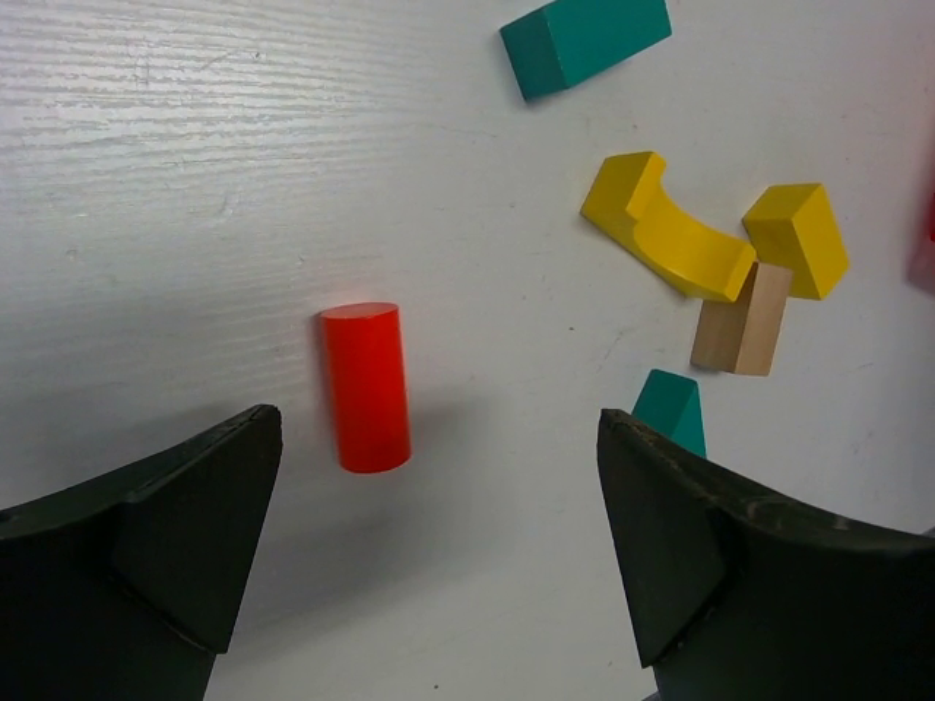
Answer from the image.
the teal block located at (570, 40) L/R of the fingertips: right
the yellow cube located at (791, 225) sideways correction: 0.15 meters to the right
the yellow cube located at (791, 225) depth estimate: 0.25 meters
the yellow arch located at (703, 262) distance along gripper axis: 0.10 meters
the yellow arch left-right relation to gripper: right
